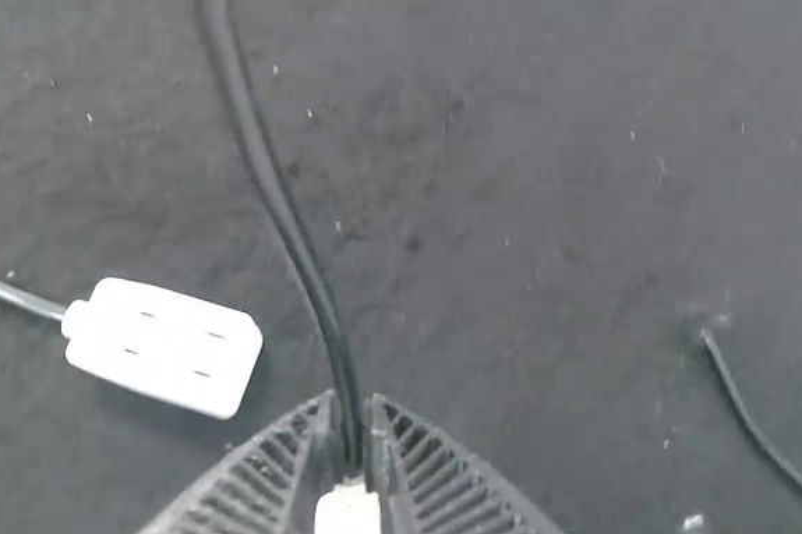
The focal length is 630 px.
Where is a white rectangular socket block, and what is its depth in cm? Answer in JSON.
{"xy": [179, 349], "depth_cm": 18.1}
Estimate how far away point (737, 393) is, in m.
0.209
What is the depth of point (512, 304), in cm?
21.1
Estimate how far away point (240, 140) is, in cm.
21.7
